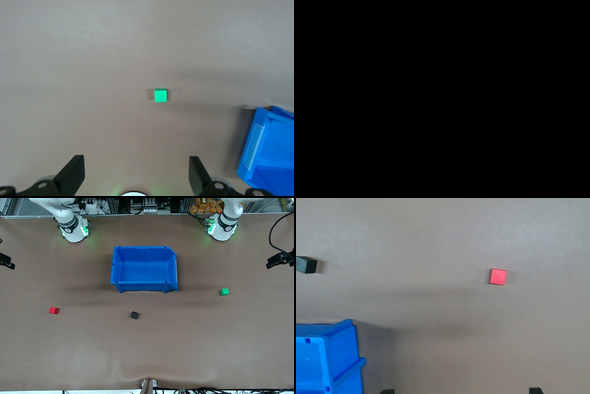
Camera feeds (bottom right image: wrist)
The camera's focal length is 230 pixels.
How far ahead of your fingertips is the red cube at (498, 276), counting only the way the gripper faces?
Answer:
401 mm
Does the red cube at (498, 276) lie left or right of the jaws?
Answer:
right
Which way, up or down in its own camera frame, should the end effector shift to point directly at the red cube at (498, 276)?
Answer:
up
